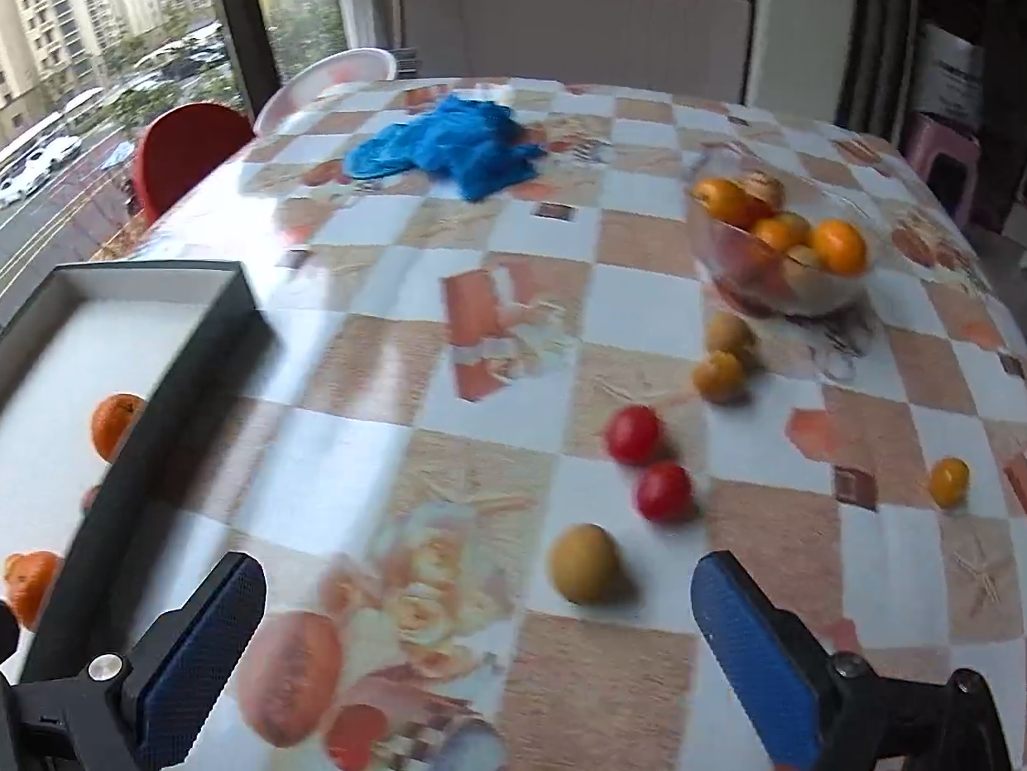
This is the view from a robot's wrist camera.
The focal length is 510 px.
To fit around the yellow-brown fruit, the fingers should spread 0.9 inches.
The distance between the lens and the yellow-brown fruit is 6.1 inches.
When the checkered table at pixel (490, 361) and the blue cloth are compared by camera distance, the farther is the blue cloth.
The camera's distance to the tray comes out to 8.6 inches.
